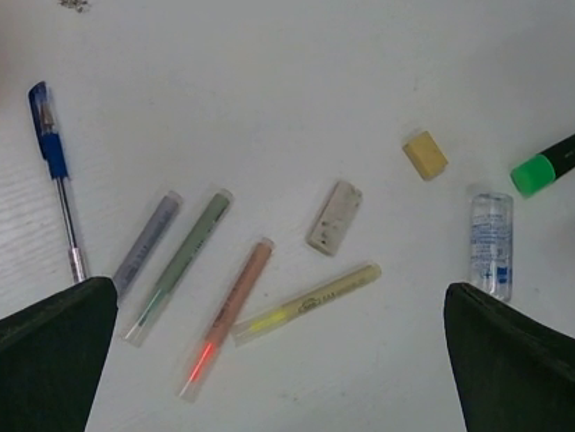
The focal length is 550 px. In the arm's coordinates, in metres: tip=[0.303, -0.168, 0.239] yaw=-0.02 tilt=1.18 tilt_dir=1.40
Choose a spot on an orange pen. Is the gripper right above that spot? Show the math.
Orange pen: pixel (205, 358)
Spot straight below the gripper: (173, 339)
Error right in the image ≈ 0.019 m
Error up in the image ≈ -0.012 m
Image right, in the arm's axes = (cos(yaw), sin(yaw)) = (cos(-0.02), sin(-0.02)) = (1.000, -0.020)
Image up, in the arm's axes = (-sin(yaw), cos(yaw)) = (0.020, 1.000)
Move = error right × image right + error up × image up = 0.019 × (1.000, -0.020) + (-0.012) × (0.020, 1.000) = (0.019, -0.012) m
Goal = tip + move = (0.303, -0.168) + (0.019, -0.012) = (0.322, -0.180) m
Distance to move = √(0.019² + (-0.012)²) = 0.022 m
Lined up (within 0.02 m)? 0.022 ≥ 0.02, so no
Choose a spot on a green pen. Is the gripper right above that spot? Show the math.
Green pen: pixel (216, 206)
Spot straight below the gripper: (173, 339)
Error right in the image ≈ 0.021 m
Error up in the image ≈ 0.088 m
Image right, in the arm's axes = (cos(yaw), sin(yaw)) = (cos(-0.02), sin(-0.02)) = (1.000, -0.020)
Image up, in the arm's axes = (-sin(yaw), cos(yaw)) = (0.020, 1.000)
Move = error right × image right + error up × image up = 0.021 × (1.000, -0.020) + 0.088 × (0.020, 1.000) = (0.023, 0.088) m
Goal = tip + move = (0.303, -0.168) + (0.023, 0.088) = (0.326, -0.080) m
Distance to move = √(0.023² + 0.088²) = 0.091 m
Lined up (within 0.02 m)? 0.091 ≥ 0.02, so no
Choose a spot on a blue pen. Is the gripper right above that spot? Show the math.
Blue pen: pixel (41, 102)
Spot straight below the gripper: (173, 339)
Error right in the image ≈ -0.096 m
Error up in the image ≈ 0.146 m
Image right, in the arm's axes = (cos(yaw), sin(yaw)) = (cos(-0.02), sin(-0.02)) = (1.000, -0.020)
Image up, in the arm's axes = (-sin(yaw), cos(yaw)) = (0.020, 1.000)
Move = error right × image right + error up × image up = -0.096 × (1.000, -0.020) + 0.146 × (0.020, 1.000) = (-0.093, 0.148) m
Goal = tip + move = (0.303, -0.168) + (-0.093, 0.148) = (0.210, -0.020) m
Distance to move = √((-0.093)² + 0.148²) = 0.175 m
Lined up (within 0.02 m)? 0.175 ≥ 0.02, so no
